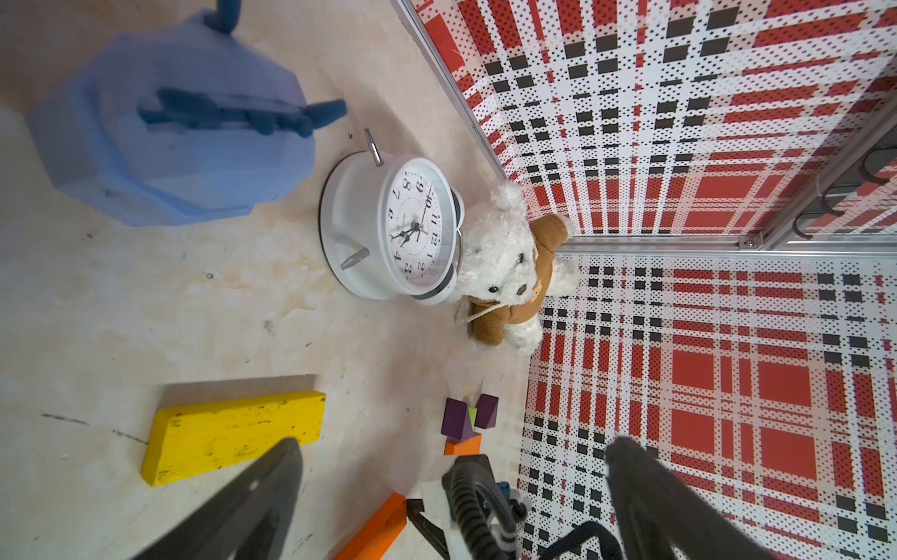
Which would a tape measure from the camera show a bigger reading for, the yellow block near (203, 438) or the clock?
the clock
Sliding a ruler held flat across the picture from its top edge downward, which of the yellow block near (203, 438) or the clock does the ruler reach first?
the clock
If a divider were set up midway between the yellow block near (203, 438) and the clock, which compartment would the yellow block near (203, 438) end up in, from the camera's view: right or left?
left
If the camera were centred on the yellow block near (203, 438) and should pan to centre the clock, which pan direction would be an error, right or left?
left
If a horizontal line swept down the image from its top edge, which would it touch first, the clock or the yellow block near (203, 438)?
the clock
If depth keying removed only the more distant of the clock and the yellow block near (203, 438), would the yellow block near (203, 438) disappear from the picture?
no
